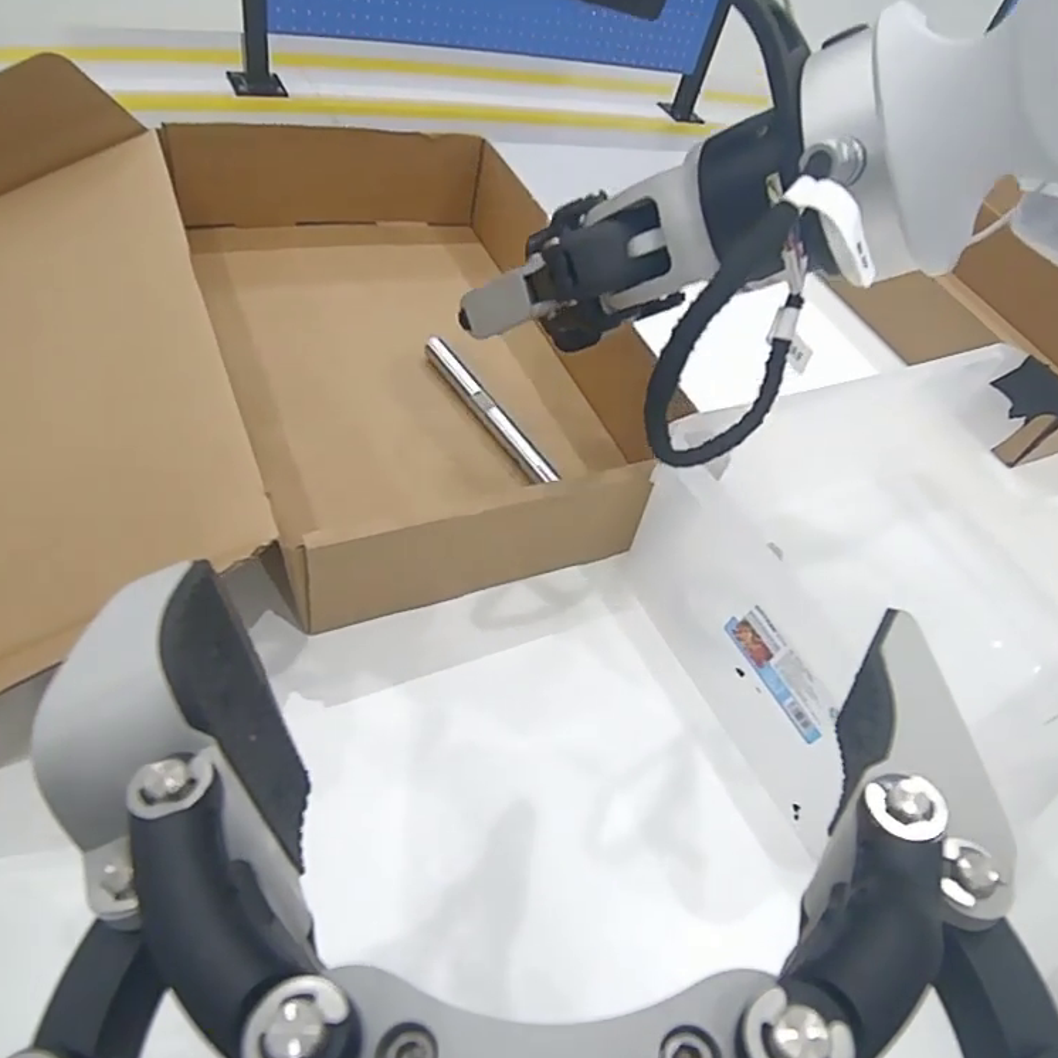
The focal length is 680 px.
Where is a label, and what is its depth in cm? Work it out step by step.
Location: (752, 631)
Edges: (740, 616), (824, 728)
Apparent span = √((824 − 740)² + (728 − 616)²) = 140 px
Actual span ≈ 5.4 cm
Distance = focal length × actual span ÷ apparent span = 680 × 5.4 ÷ 140 = 26.2 cm
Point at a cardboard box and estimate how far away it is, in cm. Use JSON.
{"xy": [78, 351], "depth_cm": 29.5}
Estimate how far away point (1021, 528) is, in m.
0.470
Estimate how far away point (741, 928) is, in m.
0.269
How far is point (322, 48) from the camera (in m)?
1.792
